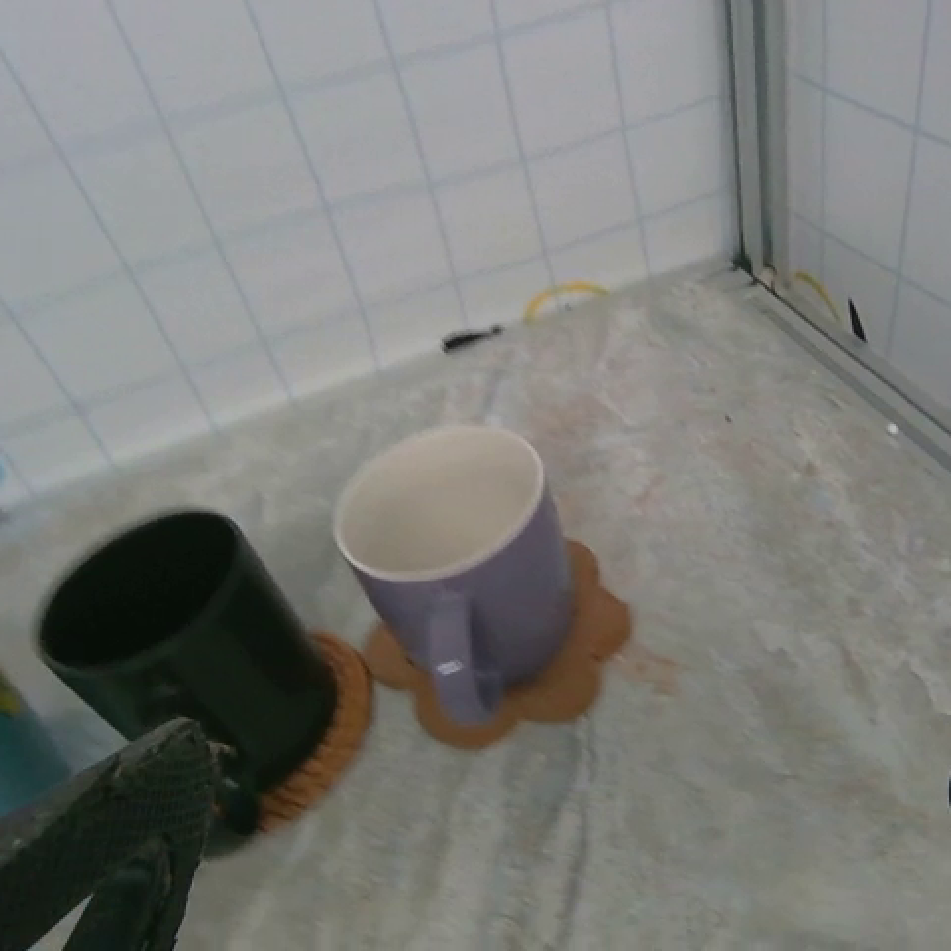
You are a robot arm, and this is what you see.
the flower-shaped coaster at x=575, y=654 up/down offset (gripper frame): 150 mm down
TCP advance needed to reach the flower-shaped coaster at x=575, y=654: 206 mm
